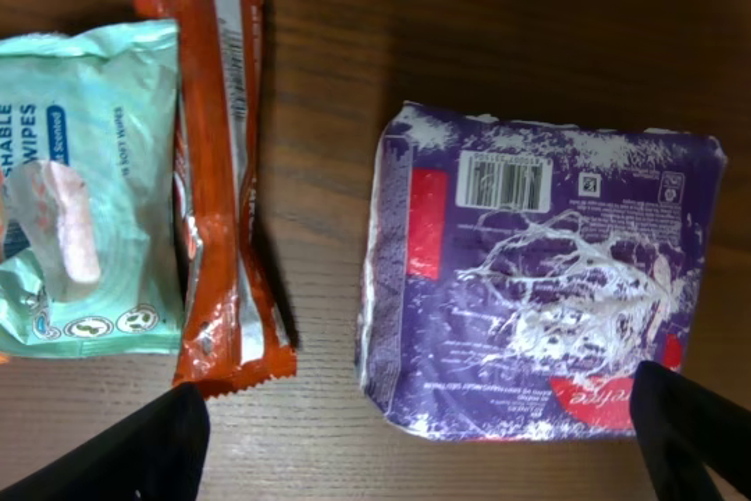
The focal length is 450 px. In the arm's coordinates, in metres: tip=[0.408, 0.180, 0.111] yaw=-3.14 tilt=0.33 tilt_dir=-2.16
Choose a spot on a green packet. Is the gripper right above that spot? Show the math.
Green packet: at (71, 96)
Where the gripper would land: (365, 298)
Offset right in the picture ≈ -0.093 m
Offset up in the picture ≈ 0.073 m
Picture right, in the arm's axes = (cos(yaw), sin(yaw)) = (cos(-3.14), sin(-3.14)) = (-1.000, -0.002)
Picture up, in the arm's axes = (-sin(yaw), cos(yaw)) = (0.002, -1.000)
Move = offset right × picture right + offset up × picture up = -0.093 × (-1.000, -0.002) + 0.073 × (0.002, -1.000) = (0.093, -0.073) m
Target = tip + move = (0.408, 0.180) + (0.093, -0.073) = (0.501, 0.107) m
Length of the move = √(0.093² + (-0.073)²) = 0.118 m
Lined up (within 0.02 m)? 0.118 ≥ 0.02, so no
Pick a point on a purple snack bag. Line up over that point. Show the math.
Purple snack bag: at (541, 220)
Where the gripper would land: (365, 298)
Offset right in the picture ≈ 0.057 m
Offset up in the picture ≈ 0.035 m
Picture right, in the arm's axes = (cos(yaw), sin(yaw)) = (cos(-3.14), sin(-3.14)) = (-1.000, -0.002)
Picture up, in the arm's axes = (-sin(yaw), cos(yaw)) = (0.002, -1.000)
Move = offset right × picture right + offset up × picture up = 0.057 × (-1.000, -0.002) + 0.035 × (0.002, -1.000) = (-0.057, -0.035) m
Target = tip + move = (0.408, 0.180) + (-0.057, -0.035) = (0.351, 0.145) m
Length of the move = √((-0.057)² + (-0.035)²) = 0.067 m
Lined up before moving (within 0.02 m)? 0.067 ≥ 0.02, so no
